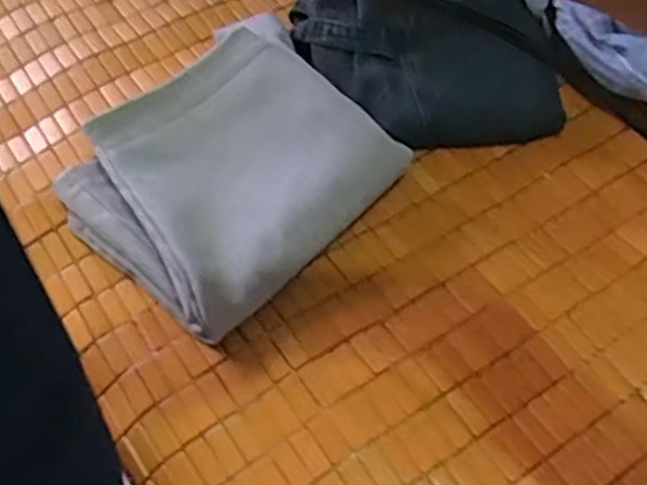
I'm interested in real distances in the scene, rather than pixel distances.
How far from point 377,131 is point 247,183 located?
118mm

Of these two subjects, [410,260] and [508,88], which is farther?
[508,88]

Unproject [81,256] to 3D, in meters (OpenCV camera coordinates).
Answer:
(-0.199, 0.011, 0.639)

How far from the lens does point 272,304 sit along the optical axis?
0.608 metres

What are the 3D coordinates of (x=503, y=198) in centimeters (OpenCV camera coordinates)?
(16.0, -3.9, 70.0)

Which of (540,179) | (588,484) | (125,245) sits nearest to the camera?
(588,484)

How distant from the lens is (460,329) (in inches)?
23.87

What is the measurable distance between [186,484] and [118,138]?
27.4 centimetres

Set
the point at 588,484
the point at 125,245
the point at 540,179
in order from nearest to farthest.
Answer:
1. the point at 588,484
2. the point at 125,245
3. the point at 540,179

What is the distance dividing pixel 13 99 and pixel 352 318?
0.383m

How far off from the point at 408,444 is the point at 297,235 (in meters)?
0.176

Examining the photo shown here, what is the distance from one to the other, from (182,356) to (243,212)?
120 mm

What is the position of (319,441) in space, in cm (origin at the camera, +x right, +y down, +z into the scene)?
(-0.3, 13.9, 54.9)

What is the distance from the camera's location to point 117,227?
61.0cm

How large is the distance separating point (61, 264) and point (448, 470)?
34.6cm

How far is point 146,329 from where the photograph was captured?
60.8 centimetres

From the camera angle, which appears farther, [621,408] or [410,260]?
[410,260]

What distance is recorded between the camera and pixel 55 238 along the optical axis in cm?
64.9

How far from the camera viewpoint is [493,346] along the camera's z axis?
0.600 metres

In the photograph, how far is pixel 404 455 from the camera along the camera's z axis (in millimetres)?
548

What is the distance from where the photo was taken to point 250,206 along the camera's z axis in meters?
0.611

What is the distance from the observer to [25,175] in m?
0.672
